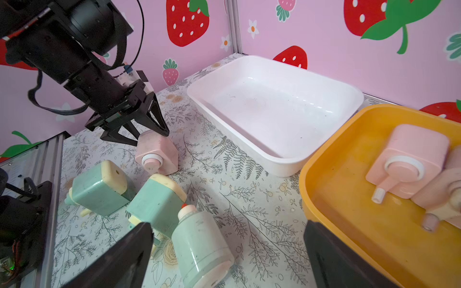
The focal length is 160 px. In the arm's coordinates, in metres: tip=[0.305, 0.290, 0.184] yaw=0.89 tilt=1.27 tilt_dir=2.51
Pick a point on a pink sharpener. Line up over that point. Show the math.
Pink sharpener: at (409, 163)
Spot straight below the gripper: (249, 281)
Offset right in the image ≈ 0.213 m
Offset up in the image ≈ 0.094 m
Image right, in the arm's axes = (cos(yaw), sin(yaw)) = (cos(0.89), sin(0.89)) = (0.629, 0.777)
Image up, in the arm's axes = (-sin(yaw), cos(yaw)) = (-0.777, 0.629)
Move = offset right × image right + offset up × image up = 0.213 × (0.629, 0.777) + 0.094 × (-0.777, 0.629) = (0.061, 0.225) m
Goal = tip + move = (0.305, 0.290) + (0.061, 0.225) = (0.366, 0.515) m
Distance to move = √(0.061² + 0.225²) = 0.233 m
Lined up before moving (within 0.02 m)? 0.233 ≥ 0.02, so no
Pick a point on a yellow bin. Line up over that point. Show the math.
Yellow bin: at (416, 257)
Spot straight below the gripper: (249, 281)
Offset right in the image ≈ 0.210 m
Offset up in the image ≈ 0.019 m
Image right, in the arm's axes = (cos(yaw), sin(yaw)) = (cos(0.89), sin(0.89)) = (0.629, 0.777)
Image up, in the arm's axes = (-sin(yaw), cos(yaw)) = (-0.777, 0.629)
Move = offset right × image right + offset up × image up = 0.210 × (0.629, 0.777) + 0.019 × (-0.777, 0.629) = (0.117, 0.175) m
Goal = tip + move = (0.305, 0.290) + (0.117, 0.175) = (0.422, 0.465) m
Distance to move = √(0.117² + 0.175²) = 0.211 m
Lined up before moving (within 0.02 m)? 0.211 ≥ 0.02, so no
